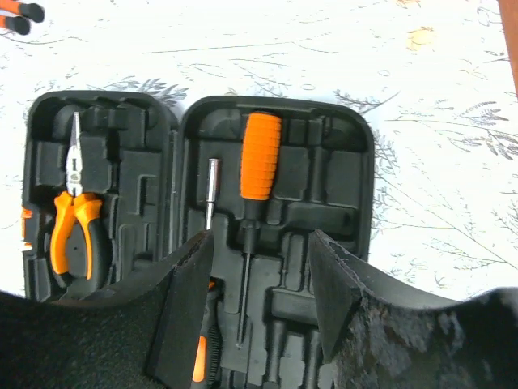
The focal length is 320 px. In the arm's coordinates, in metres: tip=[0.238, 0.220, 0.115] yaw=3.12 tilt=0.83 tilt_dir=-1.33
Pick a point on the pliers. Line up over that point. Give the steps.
Pliers: pixel (78, 206)
Where the gripper would land: (295, 212)
Error right in the picture ~ -0.192 m
Error up in the picture ~ 0.001 m
Picture right, in the arm's axes = (cos(yaw), sin(yaw)) = (cos(3.12), sin(3.12)) = (-1.000, 0.022)
Picture up, in the arm's axes = (-sin(yaw), cos(yaw)) = (-0.022, -1.000)
Move = error right * picture right + error up * picture up = -0.192 * (-1.000, 0.022) + 0.001 * (-0.022, -1.000) = (0.192, -0.005) m
Goal = tip + move = (0.238, 0.220) + (0.192, -0.005) = (0.430, 0.215) m
Length of the move = sqrt(0.192**2 + (-0.005)**2) = 0.192 m
Lined up before moving (within 0.02 m)? 0.192 >= 0.02, so no
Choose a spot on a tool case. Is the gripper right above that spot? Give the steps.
Tool case: pixel (146, 160)
Where the gripper would land: (295, 212)
Error right in the picture ~ -0.121 m
Error up in the picture ~ 0.040 m
Picture right, in the arm's axes = (cos(yaw), sin(yaw)) = (cos(3.12), sin(3.12)) = (-1.000, 0.022)
Picture up, in the arm's axes = (-sin(yaw), cos(yaw)) = (-0.022, -1.000)
Move = error right * picture right + error up * picture up = -0.121 * (-1.000, 0.022) + 0.040 * (-0.022, -1.000) = (0.120, -0.043) m
Goal = tip + move = (0.238, 0.220) + (0.120, -0.043) = (0.358, 0.177) m
Length of the move = sqrt(0.120**2 + (-0.043)**2) = 0.127 m
Lined up (within 0.02 m)? 0.127 >= 0.02, so no
